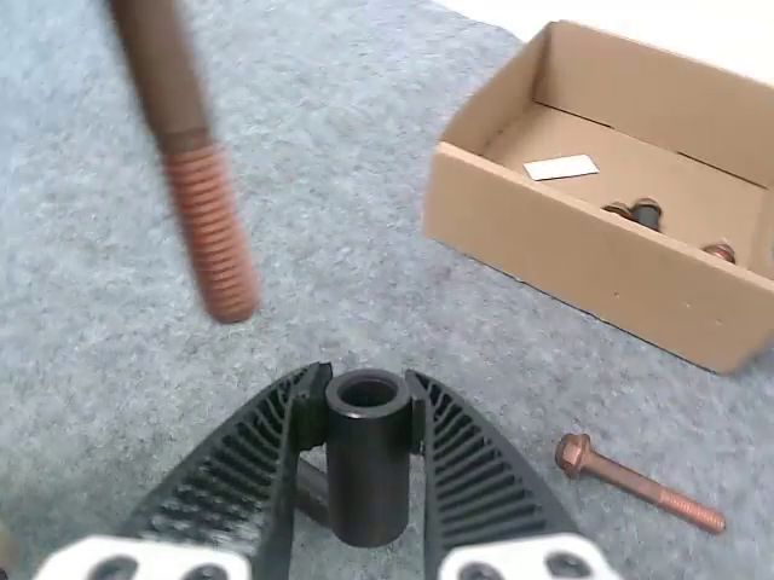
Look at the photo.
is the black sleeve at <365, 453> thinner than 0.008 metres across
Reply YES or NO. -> NO.
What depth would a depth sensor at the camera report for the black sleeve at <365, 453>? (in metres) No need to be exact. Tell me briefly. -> Close to 0.12 metres.
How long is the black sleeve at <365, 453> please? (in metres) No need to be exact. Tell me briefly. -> 0.04 metres, roughly.
